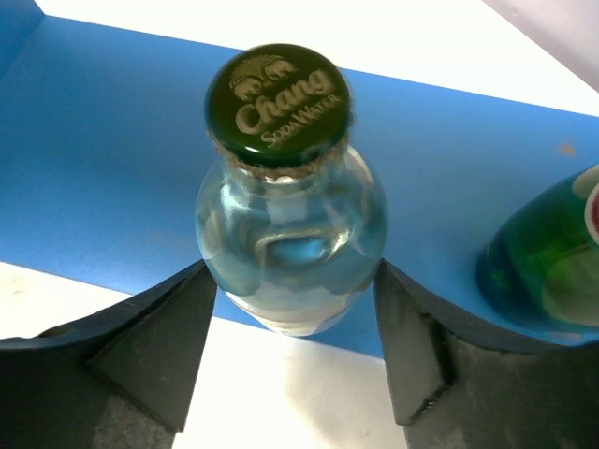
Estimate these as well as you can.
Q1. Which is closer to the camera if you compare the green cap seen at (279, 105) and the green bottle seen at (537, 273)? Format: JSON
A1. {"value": "green cap"}

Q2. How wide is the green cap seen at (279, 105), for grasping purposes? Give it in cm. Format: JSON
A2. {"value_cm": 2.8}

